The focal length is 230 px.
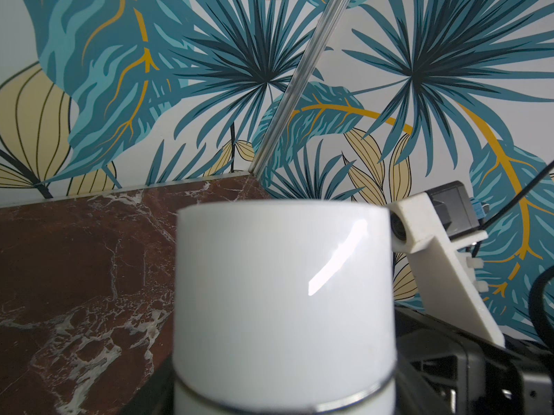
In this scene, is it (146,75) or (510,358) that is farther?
(146,75)

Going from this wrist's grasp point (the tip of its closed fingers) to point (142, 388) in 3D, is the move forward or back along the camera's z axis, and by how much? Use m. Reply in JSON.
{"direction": "back", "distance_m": 0.028}

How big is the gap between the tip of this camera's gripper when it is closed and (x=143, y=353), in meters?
0.322

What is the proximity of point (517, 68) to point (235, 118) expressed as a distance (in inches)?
23.43

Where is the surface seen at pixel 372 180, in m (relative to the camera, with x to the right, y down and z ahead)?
(0.257, -0.067, 0.616)

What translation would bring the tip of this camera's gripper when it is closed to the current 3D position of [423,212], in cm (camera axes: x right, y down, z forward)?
(8.4, -4.7, 4.0)

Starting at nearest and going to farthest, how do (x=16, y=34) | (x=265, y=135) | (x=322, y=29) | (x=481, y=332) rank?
(x=481, y=332)
(x=16, y=34)
(x=322, y=29)
(x=265, y=135)

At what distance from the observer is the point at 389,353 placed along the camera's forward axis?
65 mm

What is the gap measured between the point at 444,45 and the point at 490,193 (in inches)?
12.10

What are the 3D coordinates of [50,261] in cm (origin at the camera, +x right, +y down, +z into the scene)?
(-32.4, 7.2, 34.5)

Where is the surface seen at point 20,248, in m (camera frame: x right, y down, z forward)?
(-0.358, 0.053, 0.338)

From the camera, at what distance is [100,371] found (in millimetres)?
290

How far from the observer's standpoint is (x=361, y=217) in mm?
58

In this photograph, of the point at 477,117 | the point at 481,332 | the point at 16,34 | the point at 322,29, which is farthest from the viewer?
the point at 322,29

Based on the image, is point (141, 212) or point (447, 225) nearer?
point (447, 225)

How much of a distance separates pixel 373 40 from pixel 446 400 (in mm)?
659

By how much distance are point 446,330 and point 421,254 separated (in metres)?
0.041

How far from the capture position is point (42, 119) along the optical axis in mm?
350

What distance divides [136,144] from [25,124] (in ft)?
0.511

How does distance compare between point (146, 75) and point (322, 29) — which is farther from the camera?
point (322, 29)

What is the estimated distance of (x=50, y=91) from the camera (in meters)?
0.337

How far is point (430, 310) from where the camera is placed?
15.6 centimetres

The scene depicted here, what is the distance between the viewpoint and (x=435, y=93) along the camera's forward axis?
50.0 centimetres

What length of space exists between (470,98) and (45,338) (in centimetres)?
78.7

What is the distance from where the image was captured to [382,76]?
555 mm

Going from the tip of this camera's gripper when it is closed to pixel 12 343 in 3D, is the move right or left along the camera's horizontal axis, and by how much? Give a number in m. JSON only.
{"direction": "left", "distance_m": 0.302}

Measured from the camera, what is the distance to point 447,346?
107mm
